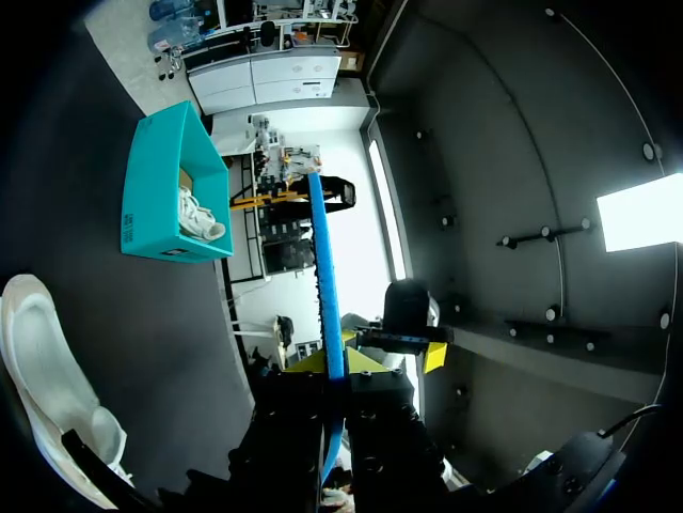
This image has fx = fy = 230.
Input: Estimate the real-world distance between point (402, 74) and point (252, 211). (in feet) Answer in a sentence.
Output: The real-world distance between point (402, 74) and point (252, 211) is approximately 10.0ft.
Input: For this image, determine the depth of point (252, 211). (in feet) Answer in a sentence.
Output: Point (252, 211) is at a depth of 10.0ft.
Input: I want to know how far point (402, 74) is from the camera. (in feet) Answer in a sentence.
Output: The distance between the lens and point (402, 74) is 7.7ft.
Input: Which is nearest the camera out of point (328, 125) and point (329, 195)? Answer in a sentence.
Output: Of the two, point (328, 125) and point (329, 195), the one nearest the camera is point (329, 195).
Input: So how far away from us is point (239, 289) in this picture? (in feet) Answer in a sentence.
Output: Measured from the camera, point (239, 289) is 9.6ft away.
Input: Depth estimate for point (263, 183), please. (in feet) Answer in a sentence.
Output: The z-distance from the camera to point (263, 183) is 8.9ft.
